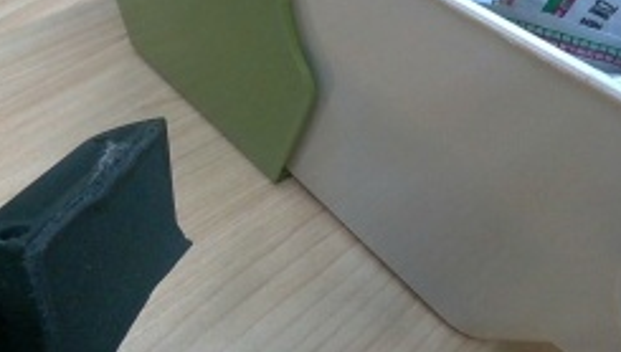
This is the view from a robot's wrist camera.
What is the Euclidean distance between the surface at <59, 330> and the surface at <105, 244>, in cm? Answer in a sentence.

A straight line from the surface at <59, 330> to the surface at <105, 244> would be 1.2 cm long.

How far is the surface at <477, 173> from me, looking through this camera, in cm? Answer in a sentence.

The surface at <477, 173> appears at a camera distance of 10.5 cm.

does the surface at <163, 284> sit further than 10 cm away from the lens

yes

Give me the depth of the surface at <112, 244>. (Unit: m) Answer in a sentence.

Relative to the camera, the surface at <112, 244> sits at a depth of 0.079 m.

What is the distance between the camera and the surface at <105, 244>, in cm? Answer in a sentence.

The camera sees the surface at <105, 244> at a depth of 7.7 cm.

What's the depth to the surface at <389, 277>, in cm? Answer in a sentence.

The depth of the surface at <389, 277> is 18.8 cm.

